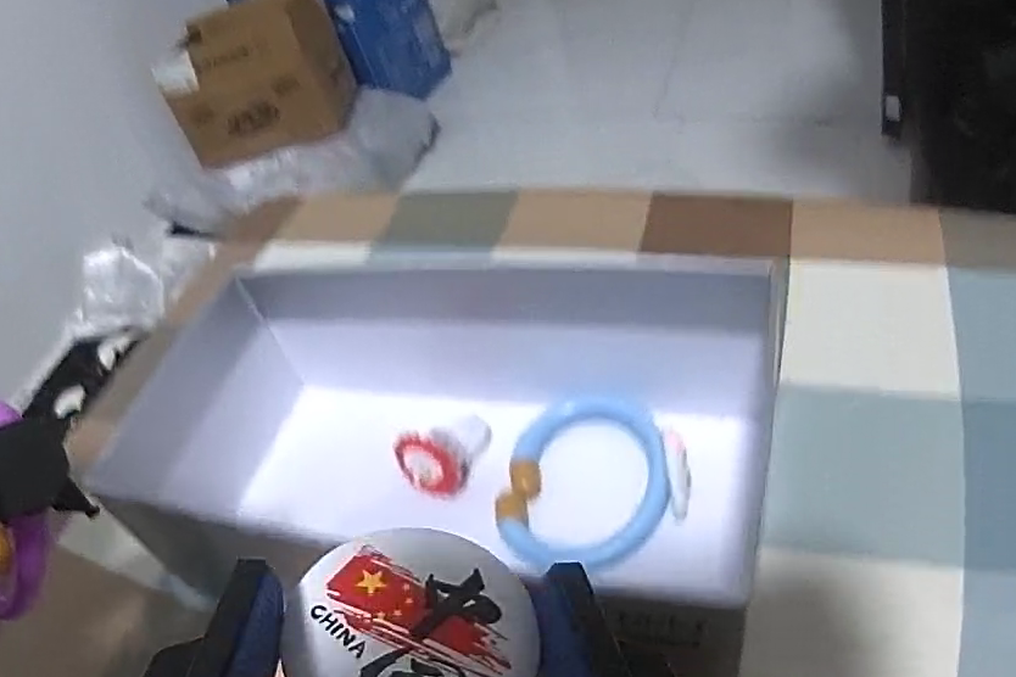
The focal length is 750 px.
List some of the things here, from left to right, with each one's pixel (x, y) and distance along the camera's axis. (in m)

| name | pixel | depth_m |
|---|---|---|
| white plastic bag | [126, 285] | 1.057 |
| white open box | [267, 427] | 0.276 |
| white plastic bag | [386, 135] | 1.149 |
| red and white toy | [439, 462] | 0.229 |
| blue ring toy | [604, 554] | 0.198 |

